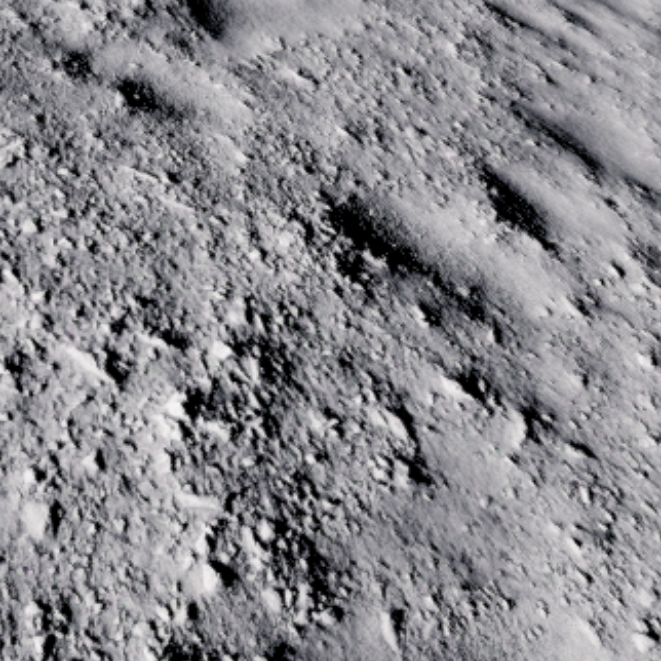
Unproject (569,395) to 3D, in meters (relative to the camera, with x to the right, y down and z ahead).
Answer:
(0.92, 0.26, 2.67)

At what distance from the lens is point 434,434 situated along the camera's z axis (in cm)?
228

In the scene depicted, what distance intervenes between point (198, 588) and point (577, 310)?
7.26ft

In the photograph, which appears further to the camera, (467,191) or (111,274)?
(467,191)

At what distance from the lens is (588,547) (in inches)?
84.9

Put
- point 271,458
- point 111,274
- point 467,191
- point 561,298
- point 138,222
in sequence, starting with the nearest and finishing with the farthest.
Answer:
point 271,458
point 111,274
point 138,222
point 561,298
point 467,191

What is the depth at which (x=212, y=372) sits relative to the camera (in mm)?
2139

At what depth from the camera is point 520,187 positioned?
150 inches

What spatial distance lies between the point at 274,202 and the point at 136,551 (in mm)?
1758

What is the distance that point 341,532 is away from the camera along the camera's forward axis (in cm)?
189

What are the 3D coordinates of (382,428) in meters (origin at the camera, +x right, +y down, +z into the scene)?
(0.16, 0.33, 2.22)

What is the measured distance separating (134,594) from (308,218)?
6.04 ft

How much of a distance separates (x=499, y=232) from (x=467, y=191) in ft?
1.09

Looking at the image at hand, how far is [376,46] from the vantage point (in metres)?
4.60

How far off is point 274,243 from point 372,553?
1370mm

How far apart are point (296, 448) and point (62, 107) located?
201 centimetres

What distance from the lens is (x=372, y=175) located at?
11.2 ft

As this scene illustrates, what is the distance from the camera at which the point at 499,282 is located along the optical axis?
3.09 meters

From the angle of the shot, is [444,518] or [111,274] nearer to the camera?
[444,518]

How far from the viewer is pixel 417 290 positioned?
2.84 meters

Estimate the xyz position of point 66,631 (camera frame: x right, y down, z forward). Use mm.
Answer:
(-613, 697, 1451)

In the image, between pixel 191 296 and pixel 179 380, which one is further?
pixel 191 296

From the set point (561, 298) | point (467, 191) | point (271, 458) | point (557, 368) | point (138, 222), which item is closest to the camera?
point (271, 458)
